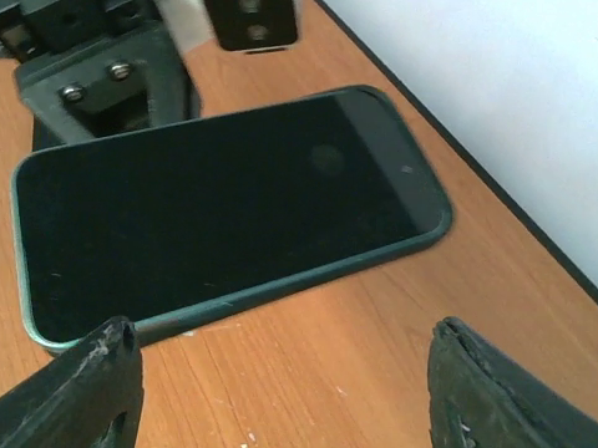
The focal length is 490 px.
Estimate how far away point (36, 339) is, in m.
0.139
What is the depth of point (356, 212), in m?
0.174
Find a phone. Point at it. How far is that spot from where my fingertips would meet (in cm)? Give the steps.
Where the fingertips would meet: pixel (284, 335), depth ≈ 9.6 cm
Phone: pixel (180, 227), depth ≈ 16.3 cm
Forward = object depth - fingertip depth = 16.3 - 9.6 = 6.7 cm
Right of the fingertips ≈ -3.4 cm
Down from the fingertips ≈ -1.3 cm
Straight-line distance = √(forward² + right² + down²) = √(6.7² + (-3.4)² + (-1.3)²) = 7.6 cm
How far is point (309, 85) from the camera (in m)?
0.645
